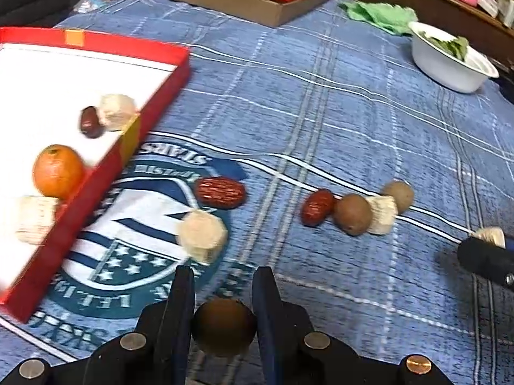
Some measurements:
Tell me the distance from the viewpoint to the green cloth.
about 493 mm
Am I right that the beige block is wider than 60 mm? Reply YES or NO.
NO
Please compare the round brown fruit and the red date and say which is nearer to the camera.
the round brown fruit
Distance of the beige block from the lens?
about 172 mm
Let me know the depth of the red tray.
about 245 mm
